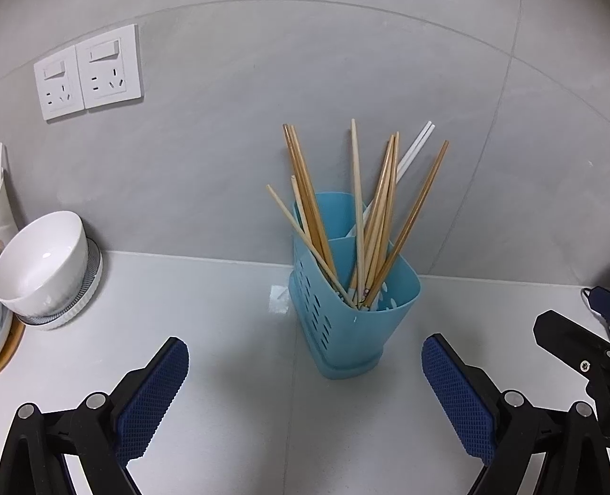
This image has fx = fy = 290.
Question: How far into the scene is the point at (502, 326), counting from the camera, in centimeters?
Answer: 36.1 centimeters

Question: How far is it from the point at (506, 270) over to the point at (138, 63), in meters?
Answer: 0.591 meters

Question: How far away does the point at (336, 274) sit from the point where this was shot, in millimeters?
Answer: 271 millimeters

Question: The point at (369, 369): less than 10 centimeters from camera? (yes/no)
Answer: no

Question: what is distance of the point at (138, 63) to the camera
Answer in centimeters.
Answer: 22.1 centimeters

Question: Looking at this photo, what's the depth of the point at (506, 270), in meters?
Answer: 0.410 meters

